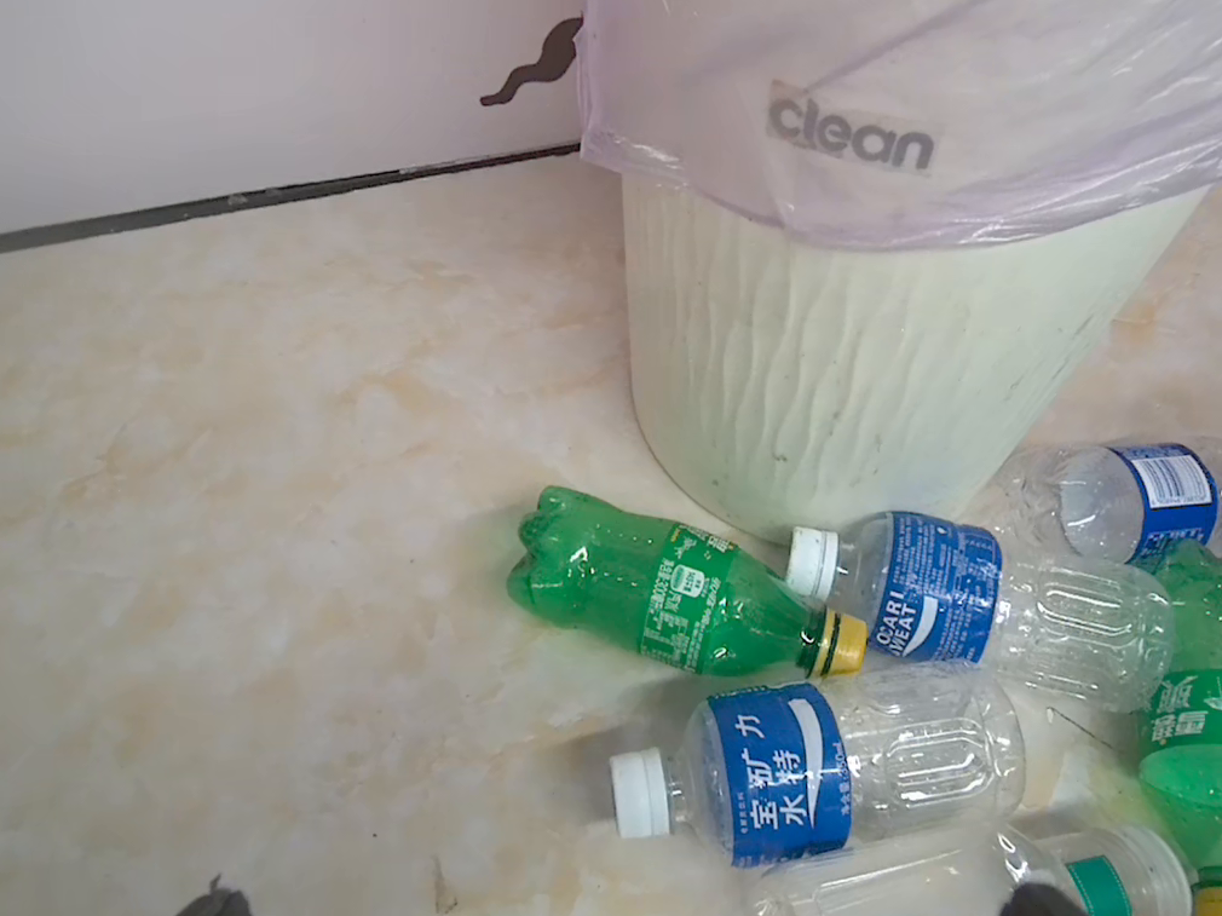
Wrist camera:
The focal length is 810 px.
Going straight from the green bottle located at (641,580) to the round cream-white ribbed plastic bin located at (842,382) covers 4.5 in.
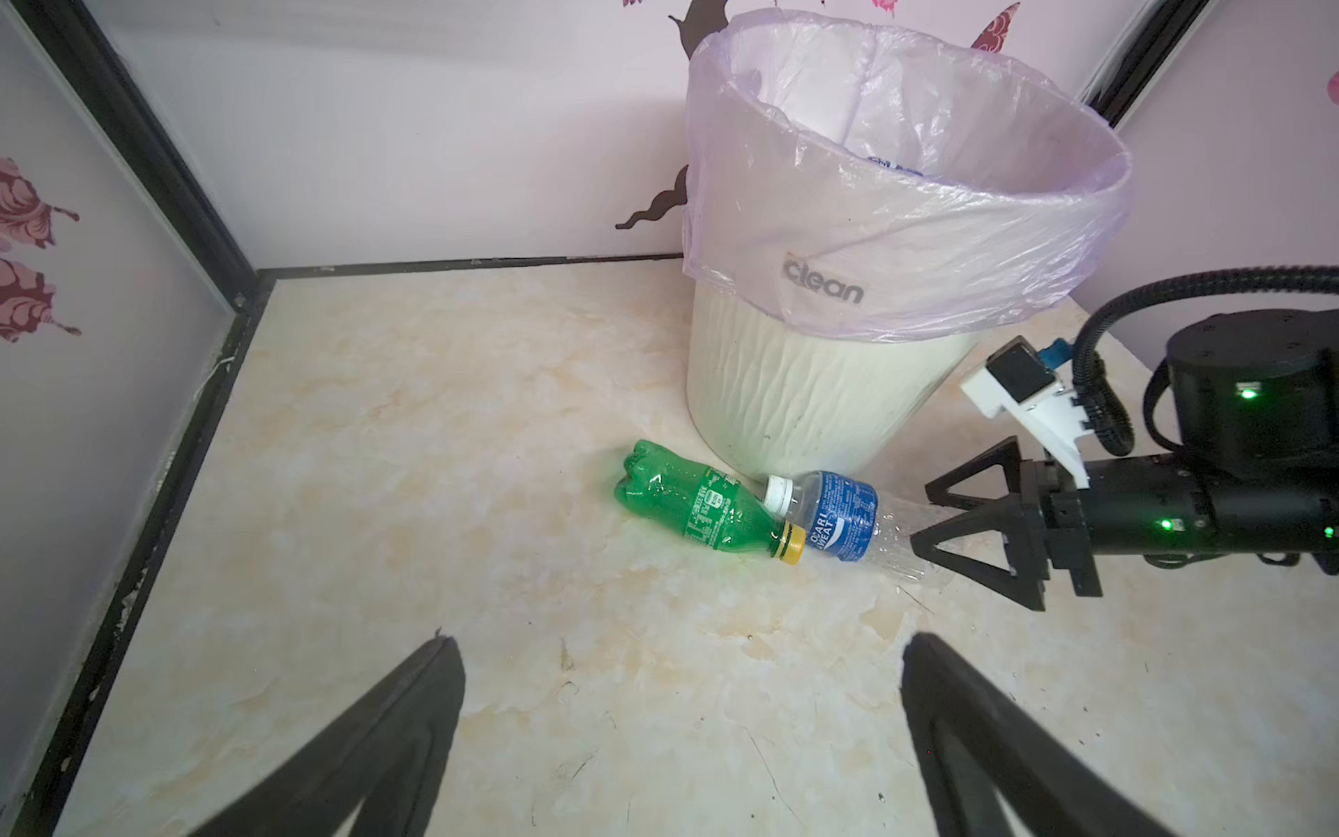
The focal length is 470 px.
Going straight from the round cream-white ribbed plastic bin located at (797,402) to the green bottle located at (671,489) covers 4.7 in.
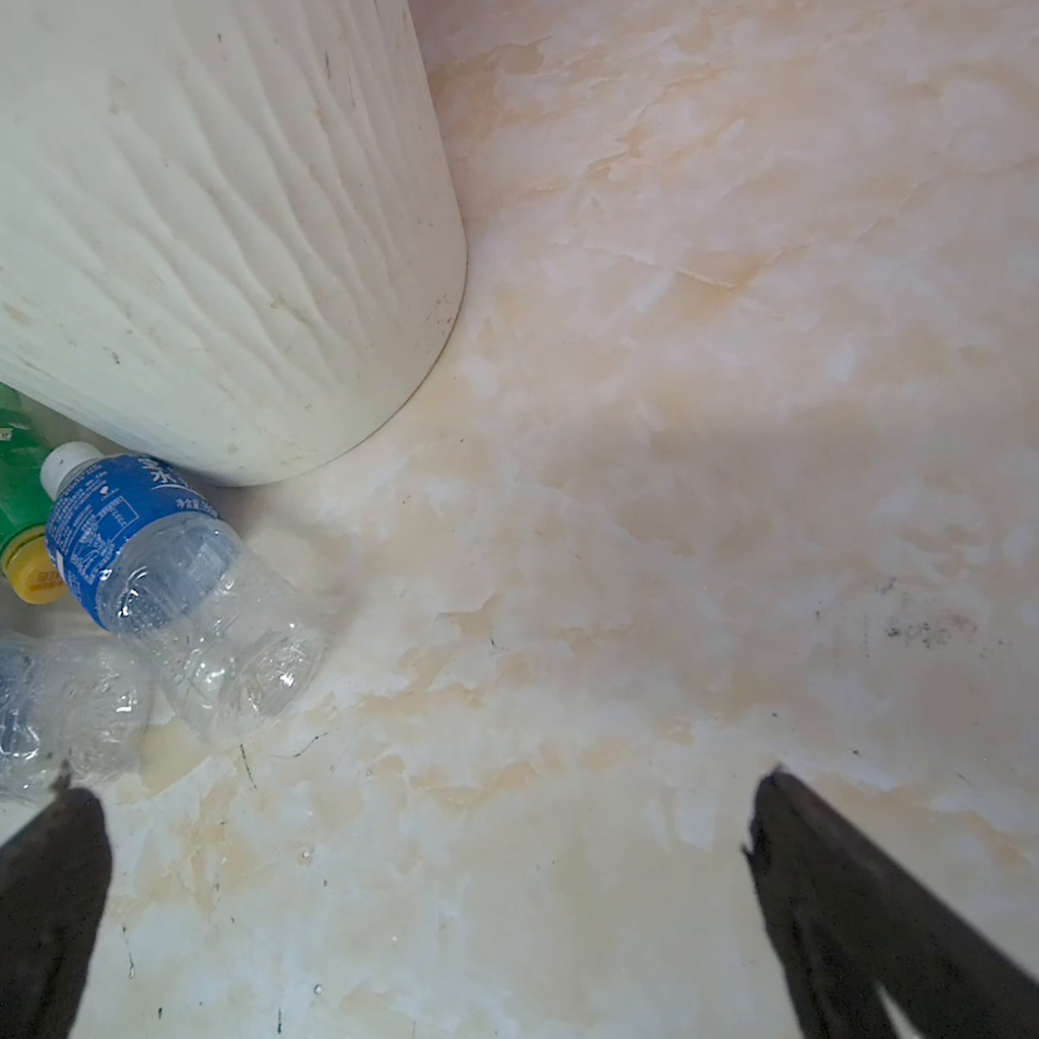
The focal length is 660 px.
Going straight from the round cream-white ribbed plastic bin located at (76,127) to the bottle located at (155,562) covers 6.0 in.
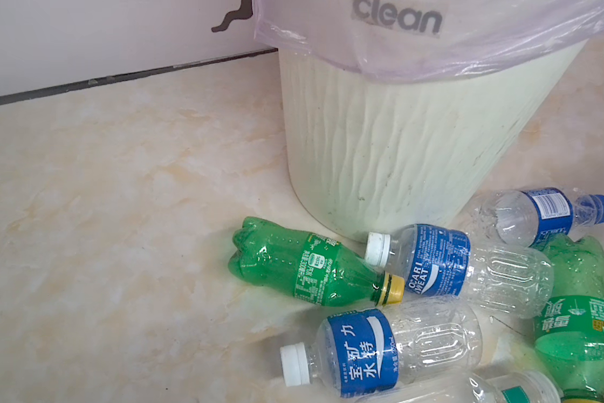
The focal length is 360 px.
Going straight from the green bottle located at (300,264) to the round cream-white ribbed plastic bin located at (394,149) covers 4.6 in.
